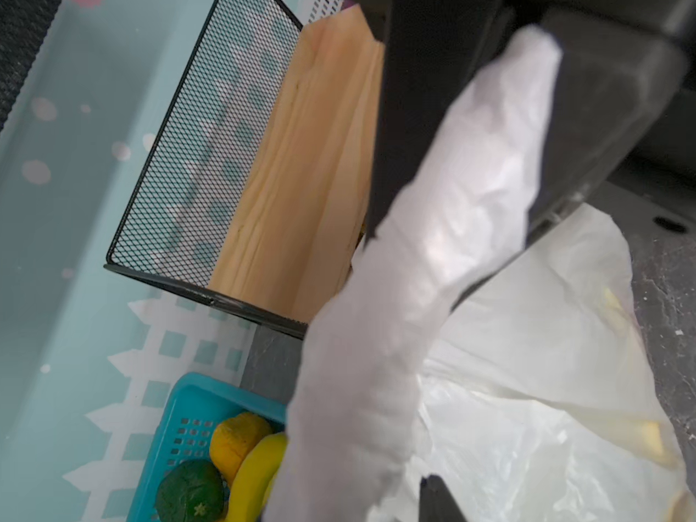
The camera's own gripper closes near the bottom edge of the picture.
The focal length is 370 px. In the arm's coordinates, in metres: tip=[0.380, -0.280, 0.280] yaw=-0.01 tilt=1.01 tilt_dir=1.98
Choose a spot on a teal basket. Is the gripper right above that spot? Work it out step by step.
Teal basket: at (204, 410)
Where the gripper would land: (476, 482)
Offset right in the image ~ -0.338 m
Offset up in the image ~ 0.064 m
Image right, in the arm's axes = (cos(yaw), sin(yaw)) = (cos(-0.01), sin(-0.01)) = (1.000, -0.010)
Image up, in the arm's axes = (-sin(yaw), cos(yaw)) = (0.010, 1.000)
Move = offset right * image right + offset up * image up = -0.338 * (1.000, -0.010) + 0.064 * (0.010, 1.000) = (-0.337, 0.067) m
New position = tip + move = (0.380, -0.280) + (-0.337, 0.067) = (0.043, -0.213) m
Distance to move = sqrt((-0.337)**2 + 0.067**2) = 0.344 m
Lined up (within 0.02 m)? 0.344 >= 0.02, so no
